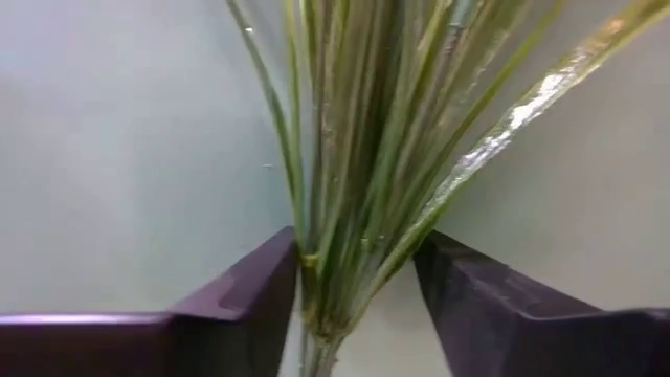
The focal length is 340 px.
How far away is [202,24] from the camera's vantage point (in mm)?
103

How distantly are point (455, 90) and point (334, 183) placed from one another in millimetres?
39

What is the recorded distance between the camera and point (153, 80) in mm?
107

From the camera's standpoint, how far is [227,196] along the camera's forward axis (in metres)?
0.112

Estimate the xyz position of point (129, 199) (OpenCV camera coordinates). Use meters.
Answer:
(-0.070, 0.005, 0.115)

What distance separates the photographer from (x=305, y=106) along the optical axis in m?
0.098

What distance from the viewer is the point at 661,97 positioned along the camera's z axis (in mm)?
94

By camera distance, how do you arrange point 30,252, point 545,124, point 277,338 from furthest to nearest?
point 30,252
point 545,124
point 277,338

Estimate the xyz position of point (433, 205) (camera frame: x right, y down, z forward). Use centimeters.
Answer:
(2.6, 0.5, 8.8)

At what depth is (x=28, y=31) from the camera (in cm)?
10.7

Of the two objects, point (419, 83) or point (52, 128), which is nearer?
point (419, 83)

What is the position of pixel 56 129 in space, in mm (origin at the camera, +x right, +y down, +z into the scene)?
(-93, -19, 113)

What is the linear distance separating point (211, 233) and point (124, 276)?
0.039 metres

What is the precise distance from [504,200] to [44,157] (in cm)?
15.2

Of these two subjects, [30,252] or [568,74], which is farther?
[30,252]

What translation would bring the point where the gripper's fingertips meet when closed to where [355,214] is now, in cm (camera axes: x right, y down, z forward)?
(-0.5, -1.1, -1.8)

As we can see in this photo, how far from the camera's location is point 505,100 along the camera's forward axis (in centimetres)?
9.4

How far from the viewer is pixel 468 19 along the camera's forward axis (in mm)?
83

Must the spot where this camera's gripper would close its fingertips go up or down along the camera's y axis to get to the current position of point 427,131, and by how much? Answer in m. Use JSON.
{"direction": "up", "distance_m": 0.032}

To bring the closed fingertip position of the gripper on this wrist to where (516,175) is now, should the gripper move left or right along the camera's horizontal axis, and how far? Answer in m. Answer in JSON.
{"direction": "right", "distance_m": 0.044}

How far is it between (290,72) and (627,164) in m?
0.101

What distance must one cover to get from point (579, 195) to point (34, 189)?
0.179 metres

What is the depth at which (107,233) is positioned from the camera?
11.8 cm

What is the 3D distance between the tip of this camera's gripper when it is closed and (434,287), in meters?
0.027

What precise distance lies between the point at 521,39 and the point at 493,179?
0.039 m

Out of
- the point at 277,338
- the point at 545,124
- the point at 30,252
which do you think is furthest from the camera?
the point at 30,252

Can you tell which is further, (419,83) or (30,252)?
(30,252)
